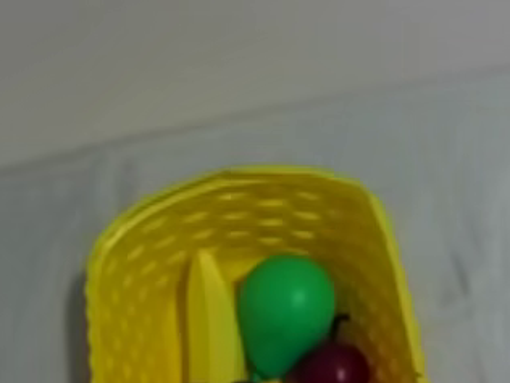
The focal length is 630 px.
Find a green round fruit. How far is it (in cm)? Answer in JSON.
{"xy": [286, 301], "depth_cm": 41.4}
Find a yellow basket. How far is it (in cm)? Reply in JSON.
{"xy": [247, 214], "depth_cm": 43.1}
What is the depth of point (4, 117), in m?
0.526
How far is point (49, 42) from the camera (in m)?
0.464
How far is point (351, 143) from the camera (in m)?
0.522
